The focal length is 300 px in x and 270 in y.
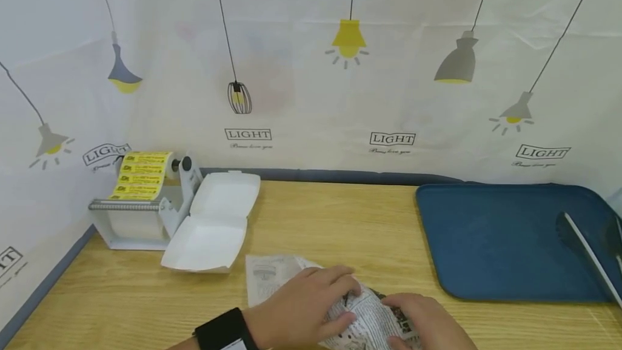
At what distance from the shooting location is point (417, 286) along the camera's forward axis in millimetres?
487

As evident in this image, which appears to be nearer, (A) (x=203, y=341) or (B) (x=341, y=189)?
(A) (x=203, y=341)

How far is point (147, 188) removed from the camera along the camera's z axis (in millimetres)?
554

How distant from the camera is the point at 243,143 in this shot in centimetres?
64.6

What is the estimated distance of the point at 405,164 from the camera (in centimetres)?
65.1

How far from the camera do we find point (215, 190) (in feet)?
2.078

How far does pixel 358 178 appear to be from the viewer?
0.690m

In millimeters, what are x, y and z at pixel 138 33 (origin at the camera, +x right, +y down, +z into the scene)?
(-255, -232, 459)

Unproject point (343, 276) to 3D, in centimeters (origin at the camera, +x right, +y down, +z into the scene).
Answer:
(4.5, 15.7, 42.5)

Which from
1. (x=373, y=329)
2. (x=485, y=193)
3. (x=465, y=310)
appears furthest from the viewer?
(x=485, y=193)

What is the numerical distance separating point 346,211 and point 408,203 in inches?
5.25

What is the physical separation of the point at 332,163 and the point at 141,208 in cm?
37.6

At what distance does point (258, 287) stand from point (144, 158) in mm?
336

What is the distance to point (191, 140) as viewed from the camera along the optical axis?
63.7cm

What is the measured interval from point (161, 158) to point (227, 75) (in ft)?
0.689

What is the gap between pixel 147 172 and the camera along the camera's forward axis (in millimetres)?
566

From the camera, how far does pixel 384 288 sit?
48.4cm

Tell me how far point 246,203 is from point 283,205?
0.075 m

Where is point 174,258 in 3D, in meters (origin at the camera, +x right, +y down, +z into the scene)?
(-0.222, 0.152, 0.511)

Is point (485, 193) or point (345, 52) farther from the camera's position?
point (485, 193)

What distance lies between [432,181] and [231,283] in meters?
0.465

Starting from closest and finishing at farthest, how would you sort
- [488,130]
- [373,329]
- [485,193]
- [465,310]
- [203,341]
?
[203,341] → [373,329] → [465,310] → [488,130] → [485,193]

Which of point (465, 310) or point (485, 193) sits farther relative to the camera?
point (485, 193)
